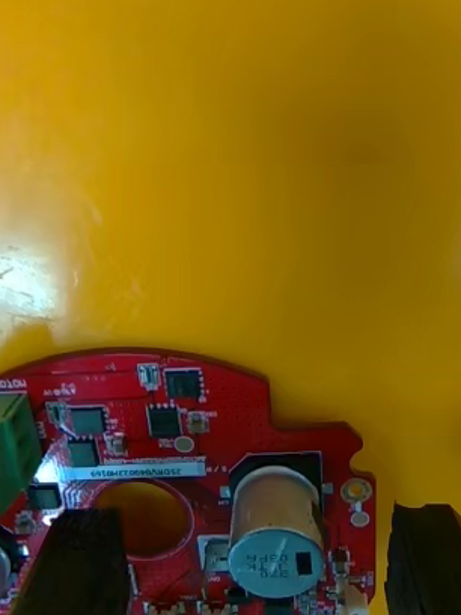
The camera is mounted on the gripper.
Operator: What is the distance between the camera and pixel x=445, y=229?
Robot: About 89 millimetres
Operator: how much further back is pixel x=113, y=356 compared to pixel x=390, y=175
Robot: About 21 millimetres
Operator: If I'm looking through this camera, how far away is pixel x=169, y=474?
Robot: About 116 millimetres
Operator: Has pixel x=39, y=220 got more than 40 millimetres of space between it and the camera?
Robot: Yes
Operator: How far into the scene is pixel x=42, y=92, counting from the camera?
Robot: About 81 millimetres
